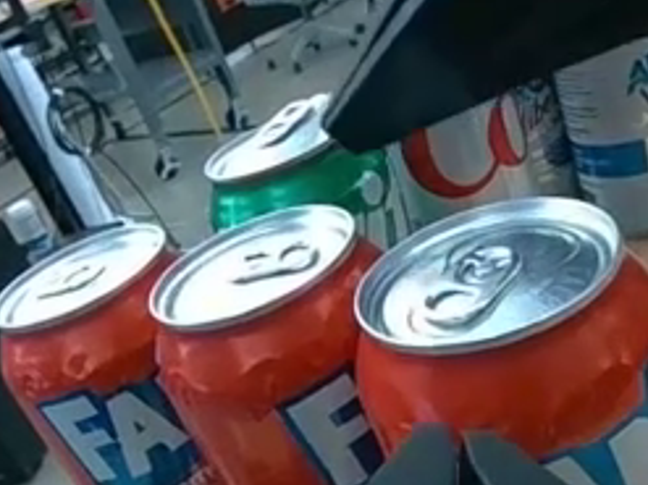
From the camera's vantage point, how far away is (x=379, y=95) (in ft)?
0.658

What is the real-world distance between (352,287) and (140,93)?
413.8 centimetres

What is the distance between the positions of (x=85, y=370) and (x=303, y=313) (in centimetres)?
7.3

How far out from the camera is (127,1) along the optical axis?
4.338m

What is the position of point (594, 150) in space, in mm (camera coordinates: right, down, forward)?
(120, -40, 373)

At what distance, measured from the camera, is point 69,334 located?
22.6 cm

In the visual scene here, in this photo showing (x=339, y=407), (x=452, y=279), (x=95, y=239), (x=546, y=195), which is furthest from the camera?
(x=546, y=195)

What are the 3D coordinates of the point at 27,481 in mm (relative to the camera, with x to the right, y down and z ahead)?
(-792, 642, 2278)

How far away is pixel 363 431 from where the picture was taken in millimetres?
190

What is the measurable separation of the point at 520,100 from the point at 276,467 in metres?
0.243

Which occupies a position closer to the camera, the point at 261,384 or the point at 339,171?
the point at 261,384

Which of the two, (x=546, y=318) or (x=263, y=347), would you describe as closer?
(x=546, y=318)

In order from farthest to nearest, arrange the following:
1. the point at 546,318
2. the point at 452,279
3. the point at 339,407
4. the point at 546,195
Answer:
the point at 546,195
the point at 339,407
the point at 452,279
the point at 546,318

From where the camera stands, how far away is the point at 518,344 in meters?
0.144

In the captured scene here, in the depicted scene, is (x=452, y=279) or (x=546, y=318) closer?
(x=546, y=318)

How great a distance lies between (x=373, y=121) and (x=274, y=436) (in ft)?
0.251

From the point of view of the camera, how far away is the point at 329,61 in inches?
171.84

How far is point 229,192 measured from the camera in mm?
279

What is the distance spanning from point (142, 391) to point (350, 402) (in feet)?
0.222

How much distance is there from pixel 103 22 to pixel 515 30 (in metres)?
4.111

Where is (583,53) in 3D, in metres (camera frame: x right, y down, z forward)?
(0.060, -0.043, 0.195)

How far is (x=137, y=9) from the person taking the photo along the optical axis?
14.343ft

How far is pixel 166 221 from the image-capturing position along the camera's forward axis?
350.2 centimetres
